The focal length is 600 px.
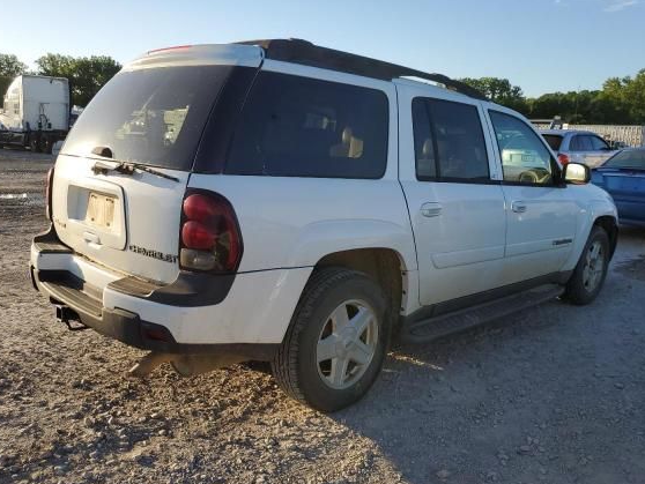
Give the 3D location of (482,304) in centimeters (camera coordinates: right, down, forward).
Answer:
(117, 46, 441)

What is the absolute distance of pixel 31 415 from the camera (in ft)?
10.3

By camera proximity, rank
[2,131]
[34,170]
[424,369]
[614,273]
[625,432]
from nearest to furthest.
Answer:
[625,432] → [424,369] → [614,273] → [34,170] → [2,131]

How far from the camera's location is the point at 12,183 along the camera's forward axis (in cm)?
1374

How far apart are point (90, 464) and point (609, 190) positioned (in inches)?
355

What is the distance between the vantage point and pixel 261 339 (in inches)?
116

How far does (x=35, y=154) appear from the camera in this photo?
80.9 ft

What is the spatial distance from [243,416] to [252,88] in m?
1.76

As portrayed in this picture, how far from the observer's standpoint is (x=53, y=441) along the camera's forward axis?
9.54ft

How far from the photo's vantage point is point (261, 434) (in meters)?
3.13

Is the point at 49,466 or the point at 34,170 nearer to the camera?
the point at 49,466

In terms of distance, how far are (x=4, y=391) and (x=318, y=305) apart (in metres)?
1.88

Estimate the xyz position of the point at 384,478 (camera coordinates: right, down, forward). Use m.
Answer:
(0.29, 1.11, 2.82)

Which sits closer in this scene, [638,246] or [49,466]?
[49,466]

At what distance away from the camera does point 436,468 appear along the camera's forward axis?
9.61ft

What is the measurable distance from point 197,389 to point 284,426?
2.20 feet

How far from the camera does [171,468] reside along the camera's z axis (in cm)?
276

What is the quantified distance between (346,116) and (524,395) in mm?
2050

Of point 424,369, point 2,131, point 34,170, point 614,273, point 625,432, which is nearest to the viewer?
point 625,432

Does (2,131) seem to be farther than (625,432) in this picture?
Yes

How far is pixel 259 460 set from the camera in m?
2.89

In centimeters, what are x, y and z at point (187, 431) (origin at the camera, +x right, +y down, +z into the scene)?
(-70, 98, 311)

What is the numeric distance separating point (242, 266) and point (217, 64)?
106 cm
